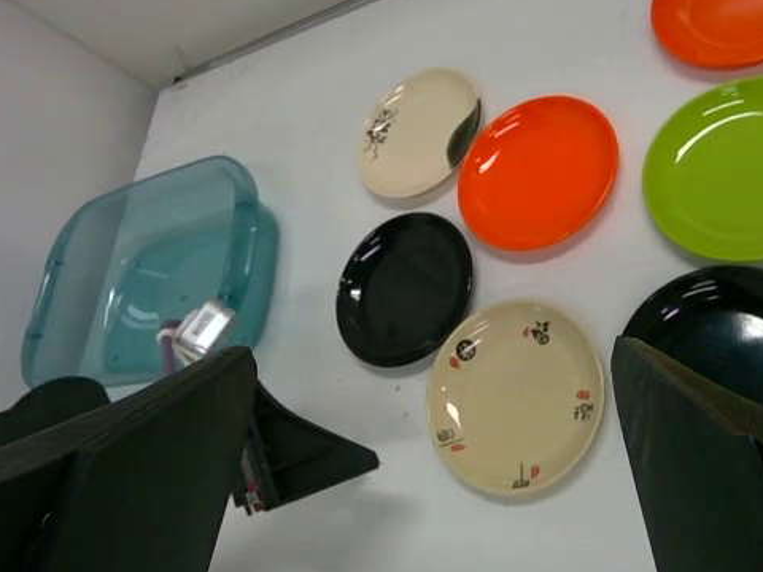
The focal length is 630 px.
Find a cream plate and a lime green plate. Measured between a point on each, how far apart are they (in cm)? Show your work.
Cream plate: at (517, 380), depth ≈ 50.2 cm
Lime green plate: at (757, 166), depth ≈ 45.9 cm
Gap in the image plane ≈ 23.8 cm
Depth gap = 50.2 - 45.9 = 4.3 cm
Straight-line distance = √(gap in the image plane² + depth gap²) = √(23.8² + 4.3²) = 24.2 cm
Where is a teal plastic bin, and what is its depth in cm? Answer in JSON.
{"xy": [182, 239], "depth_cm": 81.0}
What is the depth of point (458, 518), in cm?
48.6
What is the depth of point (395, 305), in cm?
58.6
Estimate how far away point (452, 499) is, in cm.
49.5
